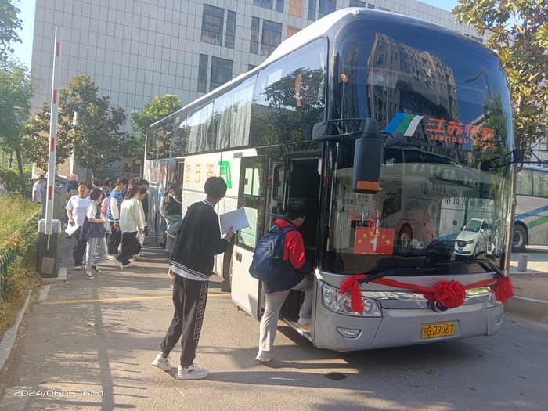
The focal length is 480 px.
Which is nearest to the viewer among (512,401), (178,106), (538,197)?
(512,401)

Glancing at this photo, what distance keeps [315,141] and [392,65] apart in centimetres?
113

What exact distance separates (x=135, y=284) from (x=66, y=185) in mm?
9542

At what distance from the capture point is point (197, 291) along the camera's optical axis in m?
4.63

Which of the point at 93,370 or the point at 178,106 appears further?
the point at 178,106

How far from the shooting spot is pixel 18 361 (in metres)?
4.96

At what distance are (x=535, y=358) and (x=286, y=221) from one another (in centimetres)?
373

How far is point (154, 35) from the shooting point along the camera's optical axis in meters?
38.6

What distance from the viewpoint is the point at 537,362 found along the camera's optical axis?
19.2ft

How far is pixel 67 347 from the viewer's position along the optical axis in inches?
214

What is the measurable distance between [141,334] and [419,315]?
340 centimetres

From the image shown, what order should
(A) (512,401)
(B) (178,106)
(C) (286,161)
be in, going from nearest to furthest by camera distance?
(A) (512,401) → (C) (286,161) → (B) (178,106)

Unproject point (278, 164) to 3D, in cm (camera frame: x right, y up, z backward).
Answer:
(6, 52, -607)

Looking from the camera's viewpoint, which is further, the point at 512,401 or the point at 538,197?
the point at 538,197

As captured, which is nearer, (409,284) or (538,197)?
(409,284)

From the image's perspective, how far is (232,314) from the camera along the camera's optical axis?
7273mm

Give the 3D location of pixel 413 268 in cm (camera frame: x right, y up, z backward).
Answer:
(148, -67, -503)

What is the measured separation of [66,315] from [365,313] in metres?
4.25

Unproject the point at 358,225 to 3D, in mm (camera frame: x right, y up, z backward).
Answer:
(860, -200, -4859)

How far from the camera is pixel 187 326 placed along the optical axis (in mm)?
4648

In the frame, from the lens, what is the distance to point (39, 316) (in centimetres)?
652

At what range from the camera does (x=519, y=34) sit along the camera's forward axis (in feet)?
32.4

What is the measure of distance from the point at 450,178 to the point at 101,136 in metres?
24.6
